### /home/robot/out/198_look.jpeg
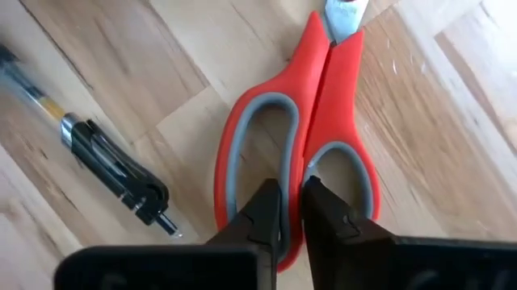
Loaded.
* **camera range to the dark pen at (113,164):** 102 mm
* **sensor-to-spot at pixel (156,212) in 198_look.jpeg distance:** 105 mm
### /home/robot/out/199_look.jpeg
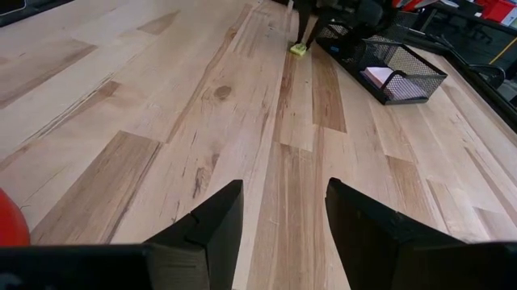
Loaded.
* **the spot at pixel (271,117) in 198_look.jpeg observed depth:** 104 mm
